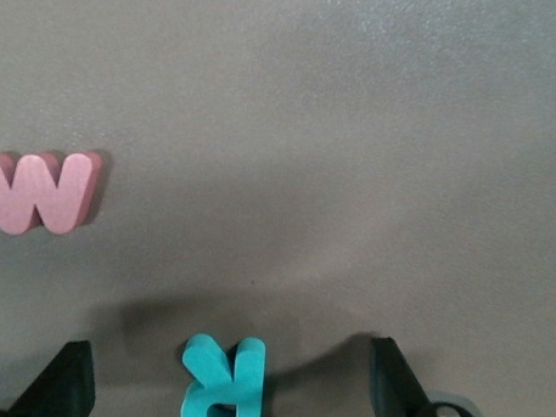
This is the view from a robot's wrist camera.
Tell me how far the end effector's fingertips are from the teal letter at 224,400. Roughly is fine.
2 cm

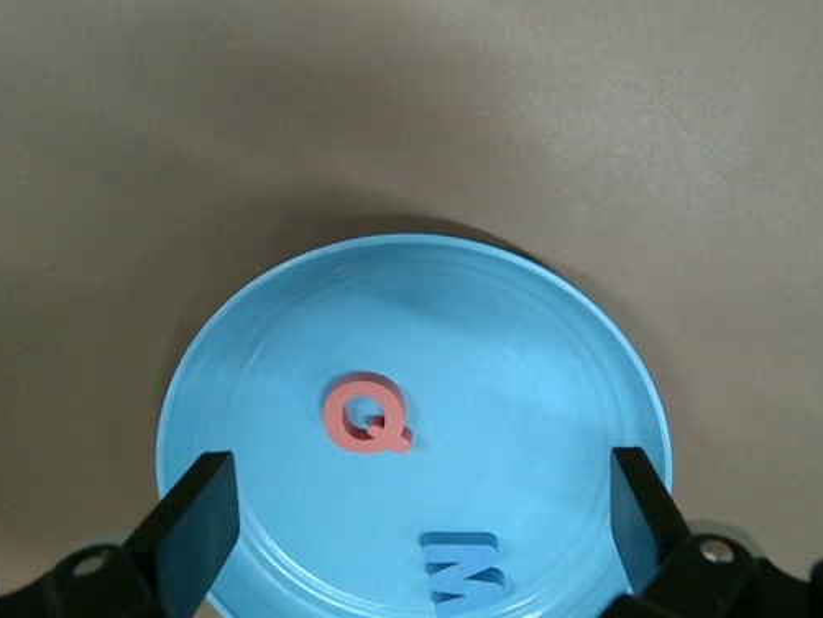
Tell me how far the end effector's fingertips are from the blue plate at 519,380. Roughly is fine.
10 cm

